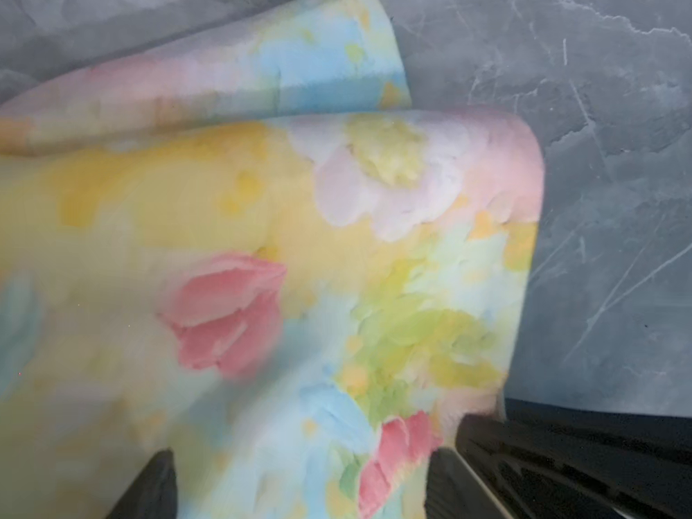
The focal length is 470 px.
Let me know the depth of pixel column 684, row 145. (in cm) No need to be exact.
roughly 26 cm
What's the depth of pixel column 72, row 503 in this frame in cm? No need to be exact.
roughly 10 cm
How far is pixel column 37, row 194 from me, looking through this camera in cm? No need to be exact.
roughly 9 cm
